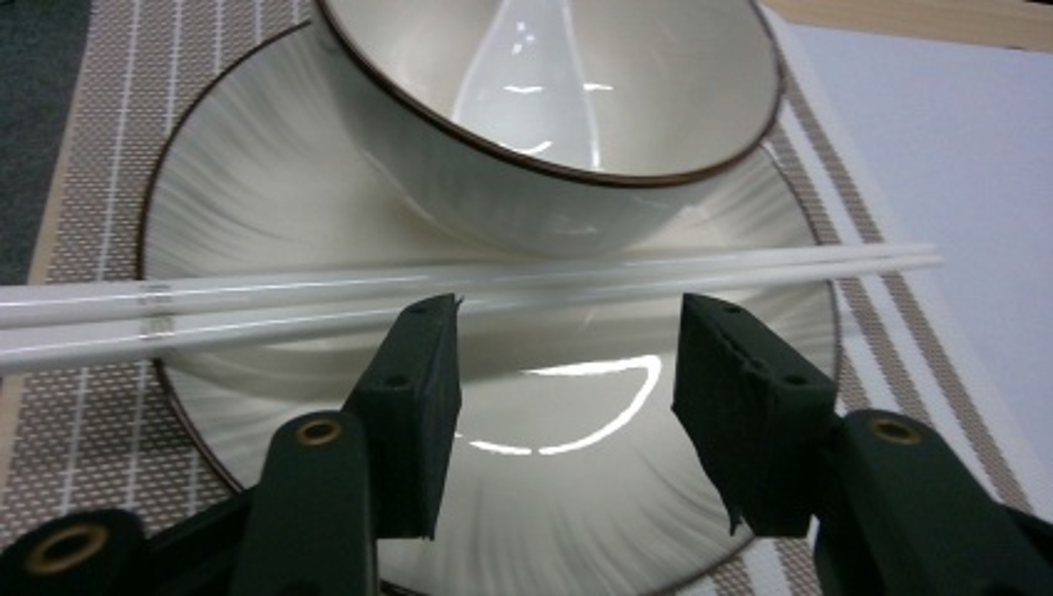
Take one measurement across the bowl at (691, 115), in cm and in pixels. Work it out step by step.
Actual size ≈ 9.2 cm
Edge pixels: (348, 127), (768, 127)
Apparent size = 768 − 348 = 420 px
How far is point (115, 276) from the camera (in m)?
0.144
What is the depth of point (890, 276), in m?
0.213
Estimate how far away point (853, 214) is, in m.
0.225
